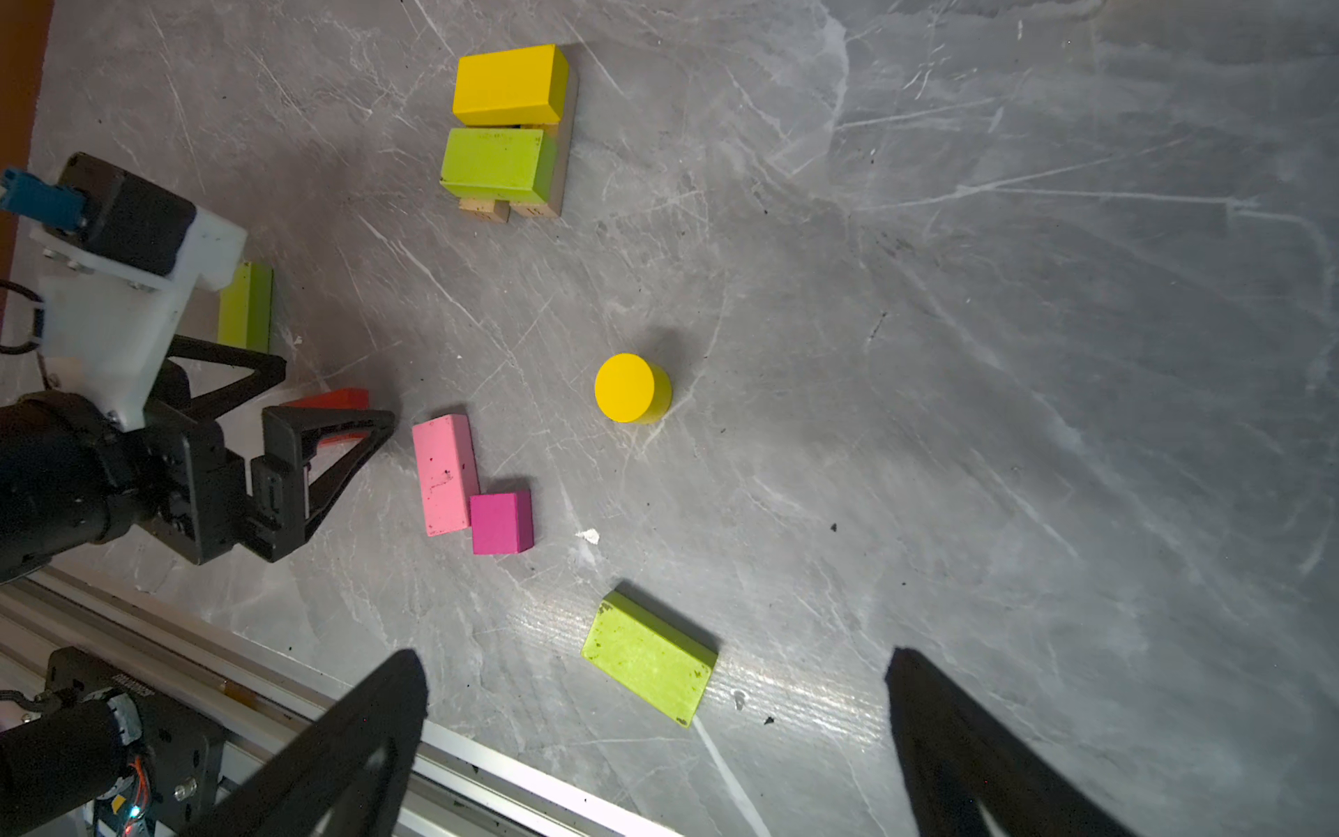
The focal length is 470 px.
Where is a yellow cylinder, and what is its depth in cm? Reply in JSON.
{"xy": [632, 388], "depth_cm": 21.5}
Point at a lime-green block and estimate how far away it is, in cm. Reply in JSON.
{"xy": [499, 164], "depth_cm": 24.4}
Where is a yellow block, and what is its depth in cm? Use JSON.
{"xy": [511, 84], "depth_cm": 24.6}
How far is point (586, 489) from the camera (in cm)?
25.3
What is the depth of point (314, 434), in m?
0.223
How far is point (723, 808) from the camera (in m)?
0.222
